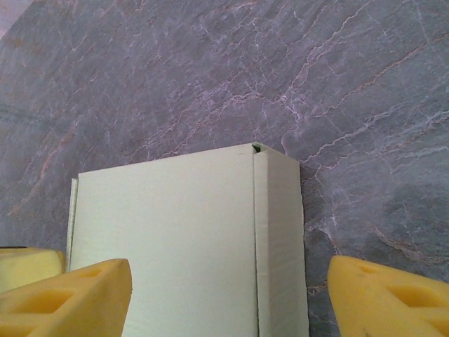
forward reach from the fingertips to the box at (205, 224) (inches): 1
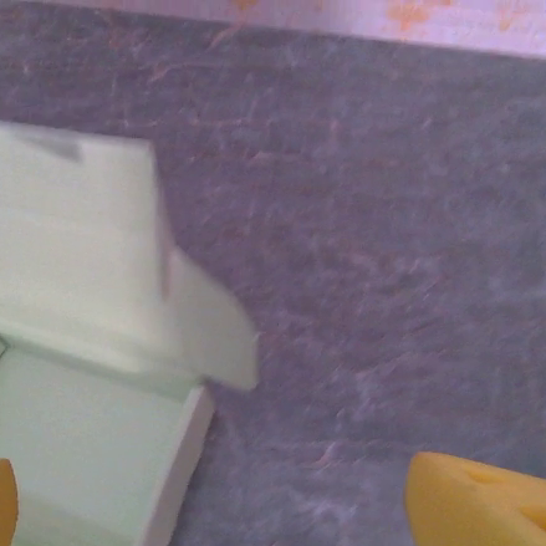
forward reach from the fingertips to the lid at (34, 226) (inches): 4
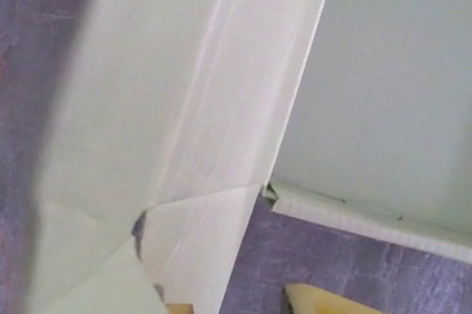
forward reach from the fingertips to the box at (433, 128) (inches): 5
